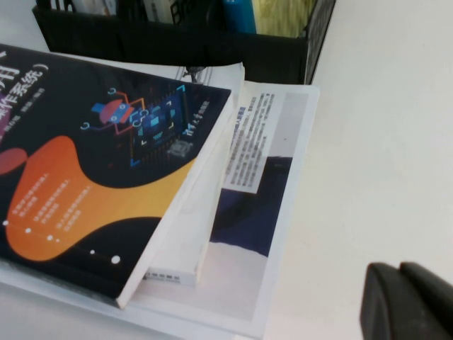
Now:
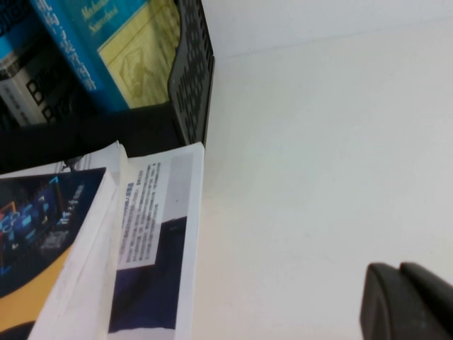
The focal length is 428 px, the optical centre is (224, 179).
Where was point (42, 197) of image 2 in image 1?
[170, 103]
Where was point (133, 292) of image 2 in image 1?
[234, 213]
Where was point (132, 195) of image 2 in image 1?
[243, 119]
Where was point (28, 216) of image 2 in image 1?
[156, 117]
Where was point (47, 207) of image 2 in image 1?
[174, 114]
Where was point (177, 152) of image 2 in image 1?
[293, 89]
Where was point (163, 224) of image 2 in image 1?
[268, 158]
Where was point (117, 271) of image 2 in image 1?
[222, 189]
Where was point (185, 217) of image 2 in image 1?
[290, 158]
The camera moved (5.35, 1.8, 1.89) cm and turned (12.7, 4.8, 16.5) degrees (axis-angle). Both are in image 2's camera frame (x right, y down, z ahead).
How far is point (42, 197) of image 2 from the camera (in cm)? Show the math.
Same point in image 1: (170, 103)
Lens distortion: small
Corrected for the turn = (170, 103) rotated by (-12.7, -4.8, -16.5) degrees = (128, 221)
Disparity in x = 128 - 42 = 86 px
Pixels from centre = 128 - 224 = -96 px
Depth = (focal length · move right - pixels from centre · move ahead) / disparity = (428 · 5.35 - (-96) · 1.89) / 86 = (2289.8 - (-181.44)) / 86 = 2471.24 / 86 = 28.7 cm
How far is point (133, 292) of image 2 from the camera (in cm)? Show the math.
Same point in image 1: (234, 213)
Lens distortion: small
Corrected for the turn = (234, 213) rotated by (-12.7, -4.8, -16.5) degrees = (222, 311)
Disparity in x = 222 - 133 = 89 px
Pixels from centre = 222 - 224 = -2 px
Depth = (focal length · move right - pixels from centre · move ahead) / disparity = (428 · 5.35 - (-2) · 1.89) / 89 = (2289.8 - (-3.78)) / 89 = 2293.58 / 89 = 25.8 cm
